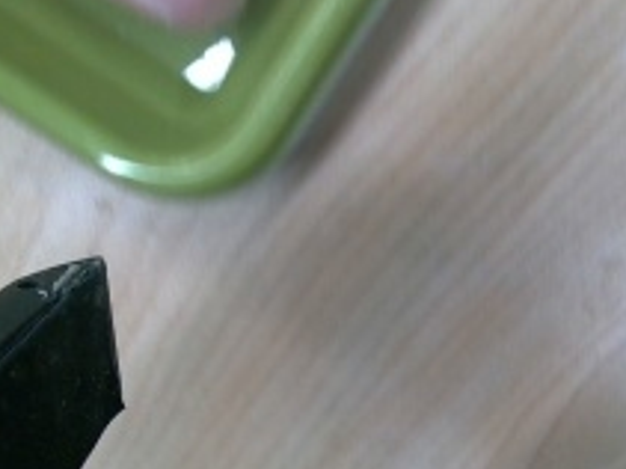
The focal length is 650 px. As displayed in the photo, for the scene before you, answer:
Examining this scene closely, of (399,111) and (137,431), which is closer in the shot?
(399,111)

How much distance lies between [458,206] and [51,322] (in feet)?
0.294

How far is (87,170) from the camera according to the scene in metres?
0.148

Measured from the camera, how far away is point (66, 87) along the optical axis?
11.5 centimetres

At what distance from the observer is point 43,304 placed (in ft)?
0.258

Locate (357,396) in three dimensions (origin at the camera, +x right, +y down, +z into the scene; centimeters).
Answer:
(1.1, 3.9, 15.3)

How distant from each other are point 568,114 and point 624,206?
0.024 meters

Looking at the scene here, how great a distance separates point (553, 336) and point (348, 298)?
1.89 inches

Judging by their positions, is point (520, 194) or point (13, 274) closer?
point (520, 194)

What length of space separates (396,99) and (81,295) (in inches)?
3.10

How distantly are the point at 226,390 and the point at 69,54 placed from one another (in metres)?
0.082

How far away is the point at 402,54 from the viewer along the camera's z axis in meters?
0.134

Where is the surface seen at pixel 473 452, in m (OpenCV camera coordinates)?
(0.039, 0.054, 0.153)

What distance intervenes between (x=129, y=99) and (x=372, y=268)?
0.061 metres

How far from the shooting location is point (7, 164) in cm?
15.0

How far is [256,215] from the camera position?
146mm

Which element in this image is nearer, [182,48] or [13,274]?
[182,48]

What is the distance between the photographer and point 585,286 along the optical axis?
0.140m

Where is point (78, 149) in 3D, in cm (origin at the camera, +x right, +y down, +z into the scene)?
(-3.9, -1.4, 11.2)

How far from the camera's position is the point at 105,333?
0.091 meters

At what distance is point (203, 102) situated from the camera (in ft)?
0.433
